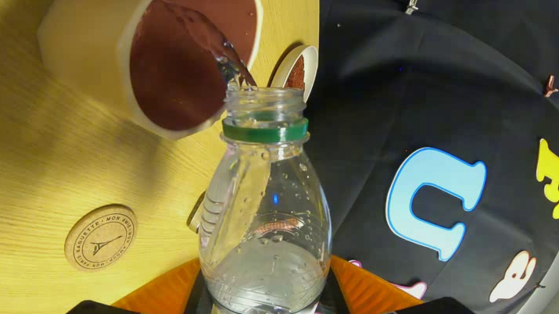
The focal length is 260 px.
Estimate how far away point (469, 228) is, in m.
0.494
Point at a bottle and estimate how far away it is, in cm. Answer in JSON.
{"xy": [265, 233], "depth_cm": 9.1}
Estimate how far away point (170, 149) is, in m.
0.293
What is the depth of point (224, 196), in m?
0.095
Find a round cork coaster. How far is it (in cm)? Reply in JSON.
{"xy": [102, 233], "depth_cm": 21.4}
